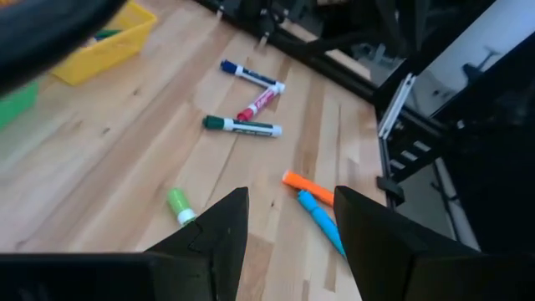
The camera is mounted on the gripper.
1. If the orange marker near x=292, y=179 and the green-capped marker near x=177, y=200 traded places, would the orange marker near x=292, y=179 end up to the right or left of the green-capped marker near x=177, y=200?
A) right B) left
B
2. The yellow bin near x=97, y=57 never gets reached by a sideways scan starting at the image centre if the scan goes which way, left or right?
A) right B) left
A
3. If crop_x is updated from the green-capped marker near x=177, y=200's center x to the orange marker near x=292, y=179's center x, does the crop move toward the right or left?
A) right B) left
A
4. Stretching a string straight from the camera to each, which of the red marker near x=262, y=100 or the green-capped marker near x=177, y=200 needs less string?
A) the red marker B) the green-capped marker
B
